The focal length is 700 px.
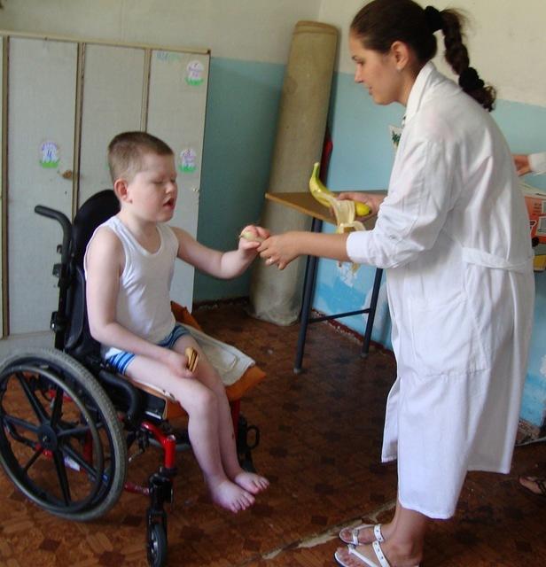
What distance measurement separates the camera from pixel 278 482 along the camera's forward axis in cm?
232

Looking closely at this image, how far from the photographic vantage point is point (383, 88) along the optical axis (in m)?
1.65

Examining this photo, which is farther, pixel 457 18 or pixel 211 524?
pixel 211 524

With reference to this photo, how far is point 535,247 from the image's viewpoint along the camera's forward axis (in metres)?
2.45

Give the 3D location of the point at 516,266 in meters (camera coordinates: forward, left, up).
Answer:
(1.67, -0.58, 0.04)

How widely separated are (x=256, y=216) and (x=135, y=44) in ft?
4.16

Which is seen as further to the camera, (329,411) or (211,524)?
(329,411)

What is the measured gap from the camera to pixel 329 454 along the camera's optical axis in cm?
252

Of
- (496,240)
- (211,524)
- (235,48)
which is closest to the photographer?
(496,240)

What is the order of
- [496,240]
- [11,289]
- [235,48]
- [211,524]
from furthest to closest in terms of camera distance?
1. [235,48]
2. [11,289]
3. [211,524]
4. [496,240]

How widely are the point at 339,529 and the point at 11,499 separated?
986 mm

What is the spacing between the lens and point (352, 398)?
297cm

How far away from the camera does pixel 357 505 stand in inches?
89.0

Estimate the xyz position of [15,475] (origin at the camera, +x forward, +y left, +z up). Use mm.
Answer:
(2055, 755, -563)

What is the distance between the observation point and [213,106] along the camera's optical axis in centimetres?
336

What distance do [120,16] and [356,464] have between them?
2051 mm

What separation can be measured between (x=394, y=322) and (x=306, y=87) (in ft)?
6.19

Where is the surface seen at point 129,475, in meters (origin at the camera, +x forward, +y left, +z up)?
(2.27, 0.46, -0.62)

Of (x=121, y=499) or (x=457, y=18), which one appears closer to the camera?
(x=457, y=18)

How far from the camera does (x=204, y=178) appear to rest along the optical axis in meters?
3.48

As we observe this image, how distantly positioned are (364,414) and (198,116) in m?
1.42

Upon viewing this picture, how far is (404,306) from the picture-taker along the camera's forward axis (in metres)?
1.76

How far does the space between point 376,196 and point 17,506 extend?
4.82ft
